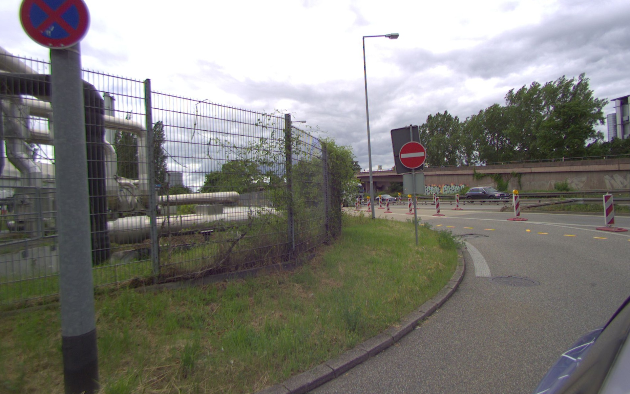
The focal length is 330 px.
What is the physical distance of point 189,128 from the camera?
453 cm

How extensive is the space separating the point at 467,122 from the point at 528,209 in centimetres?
6330

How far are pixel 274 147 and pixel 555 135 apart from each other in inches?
2374

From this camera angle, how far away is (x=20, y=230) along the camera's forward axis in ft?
37.1

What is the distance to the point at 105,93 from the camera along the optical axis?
12.6 feet

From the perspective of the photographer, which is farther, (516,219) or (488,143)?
(488,143)

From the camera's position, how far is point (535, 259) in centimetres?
788

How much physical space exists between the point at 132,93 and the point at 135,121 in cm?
1494

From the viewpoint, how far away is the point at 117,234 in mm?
11766

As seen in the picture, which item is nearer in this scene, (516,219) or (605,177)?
(516,219)

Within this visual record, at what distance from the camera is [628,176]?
34.0m

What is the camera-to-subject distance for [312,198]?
23.4 feet

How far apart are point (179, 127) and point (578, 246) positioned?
35.4 ft

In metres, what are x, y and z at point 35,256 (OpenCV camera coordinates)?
(-5.80, 1.28, 6.87)

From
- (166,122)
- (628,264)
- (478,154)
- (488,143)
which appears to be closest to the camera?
(166,122)

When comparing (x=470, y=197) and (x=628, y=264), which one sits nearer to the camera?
(x=628, y=264)

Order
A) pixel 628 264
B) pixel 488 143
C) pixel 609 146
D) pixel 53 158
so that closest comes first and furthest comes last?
pixel 53 158
pixel 628 264
pixel 609 146
pixel 488 143

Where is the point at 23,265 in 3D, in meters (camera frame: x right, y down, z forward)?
(-5.77, 1.40, 6.55)

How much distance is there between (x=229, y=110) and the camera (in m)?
4.91

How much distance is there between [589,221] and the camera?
13861mm

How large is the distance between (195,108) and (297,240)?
2.95 m

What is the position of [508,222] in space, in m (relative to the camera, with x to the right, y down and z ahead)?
(9.49, 1.33, 15.60)

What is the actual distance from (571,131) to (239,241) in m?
59.6
